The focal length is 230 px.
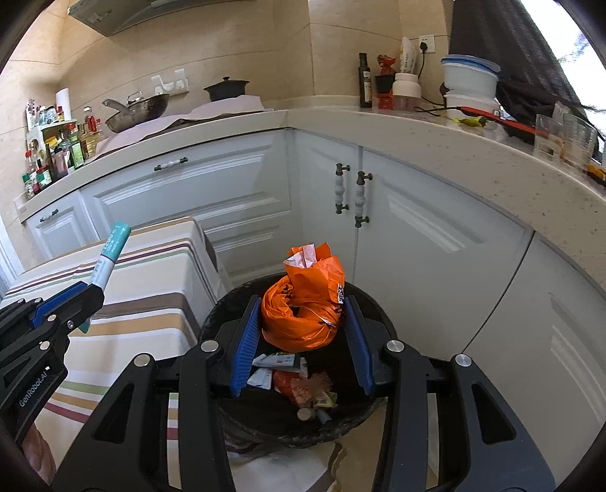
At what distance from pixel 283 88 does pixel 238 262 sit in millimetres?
899

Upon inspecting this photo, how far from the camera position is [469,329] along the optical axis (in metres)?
0.258

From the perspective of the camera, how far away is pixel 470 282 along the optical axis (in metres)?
0.251

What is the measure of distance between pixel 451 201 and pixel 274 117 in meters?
0.615

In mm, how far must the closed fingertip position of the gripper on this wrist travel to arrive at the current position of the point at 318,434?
167

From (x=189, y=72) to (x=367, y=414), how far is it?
1431 millimetres

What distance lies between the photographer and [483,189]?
0.178m

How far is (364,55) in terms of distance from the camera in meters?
0.648

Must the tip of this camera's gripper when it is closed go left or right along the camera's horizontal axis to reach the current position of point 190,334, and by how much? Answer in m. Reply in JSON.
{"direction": "left", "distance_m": 0.142}

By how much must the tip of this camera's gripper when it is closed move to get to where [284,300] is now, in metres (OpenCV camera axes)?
(-0.010, -0.011, -0.025)

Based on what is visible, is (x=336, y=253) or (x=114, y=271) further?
(x=336, y=253)

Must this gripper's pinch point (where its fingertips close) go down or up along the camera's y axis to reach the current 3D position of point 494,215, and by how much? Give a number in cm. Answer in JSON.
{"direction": "up", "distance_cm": 6.9}

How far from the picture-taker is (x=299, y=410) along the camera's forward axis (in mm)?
337

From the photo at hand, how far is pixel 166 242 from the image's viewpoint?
1.241 ft

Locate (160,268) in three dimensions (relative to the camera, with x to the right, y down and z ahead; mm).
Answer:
(-224, 39, 313)

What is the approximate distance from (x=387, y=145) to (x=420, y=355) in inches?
12.33

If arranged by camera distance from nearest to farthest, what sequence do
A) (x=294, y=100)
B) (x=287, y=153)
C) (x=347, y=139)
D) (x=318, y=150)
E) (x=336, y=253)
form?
(x=347, y=139), (x=318, y=150), (x=336, y=253), (x=287, y=153), (x=294, y=100)

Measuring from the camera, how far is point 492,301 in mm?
216

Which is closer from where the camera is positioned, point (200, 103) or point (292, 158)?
point (292, 158)

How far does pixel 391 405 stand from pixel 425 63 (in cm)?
106.5

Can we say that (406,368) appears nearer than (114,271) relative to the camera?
Yes

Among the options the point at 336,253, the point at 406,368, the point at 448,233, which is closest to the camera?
the point at 406,368

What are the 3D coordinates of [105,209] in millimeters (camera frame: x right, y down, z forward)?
(-708, -125, 602)

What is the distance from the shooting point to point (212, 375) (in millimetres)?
64

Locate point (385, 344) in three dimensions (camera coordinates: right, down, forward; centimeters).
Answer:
(3.0, 3.6, 7.5)

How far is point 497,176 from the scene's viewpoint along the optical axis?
0.511ft

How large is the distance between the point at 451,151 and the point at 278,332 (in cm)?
24.3
